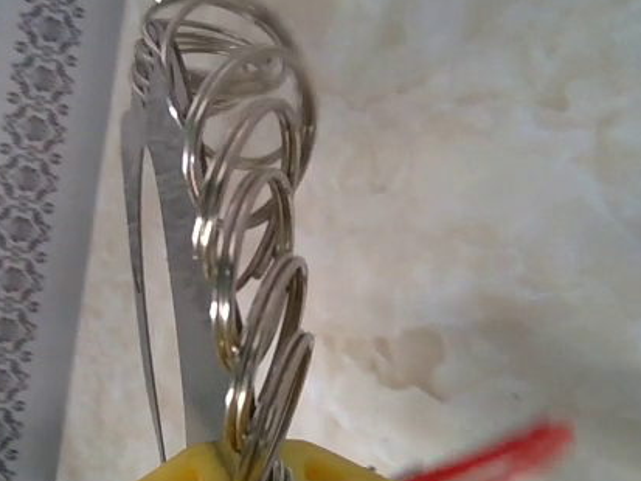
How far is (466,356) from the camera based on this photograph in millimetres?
227

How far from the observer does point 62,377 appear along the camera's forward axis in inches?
28.21

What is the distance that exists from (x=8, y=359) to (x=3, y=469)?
13.2 centimetres

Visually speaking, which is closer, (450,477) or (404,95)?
(450,477)

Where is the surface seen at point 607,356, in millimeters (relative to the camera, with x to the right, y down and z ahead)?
(83, 34, 186)

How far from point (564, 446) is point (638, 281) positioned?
0.054 m

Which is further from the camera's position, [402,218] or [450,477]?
[402,218]

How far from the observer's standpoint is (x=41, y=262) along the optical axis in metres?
0.698

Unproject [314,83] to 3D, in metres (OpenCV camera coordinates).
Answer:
(-0.004, -0.085, 0.334)

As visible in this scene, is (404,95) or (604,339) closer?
(604,339)

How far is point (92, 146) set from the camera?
28.63 inches

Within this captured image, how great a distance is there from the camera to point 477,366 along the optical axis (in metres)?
0.222

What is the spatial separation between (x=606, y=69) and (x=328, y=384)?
0.567 ft

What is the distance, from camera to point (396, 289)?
0.261 metres

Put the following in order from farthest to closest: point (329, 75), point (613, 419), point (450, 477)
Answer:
point (329, 75) → point (450, 477) → point (613, 419)

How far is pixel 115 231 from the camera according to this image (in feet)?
1.953

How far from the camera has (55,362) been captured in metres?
0.711

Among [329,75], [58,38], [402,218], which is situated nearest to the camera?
[402,218]

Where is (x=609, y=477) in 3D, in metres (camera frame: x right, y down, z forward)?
(0.082, 0.067, 0.181)

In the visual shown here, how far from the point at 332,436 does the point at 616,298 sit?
144mm

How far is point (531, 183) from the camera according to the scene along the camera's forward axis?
21.6 cm

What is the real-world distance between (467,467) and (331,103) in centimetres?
18.7
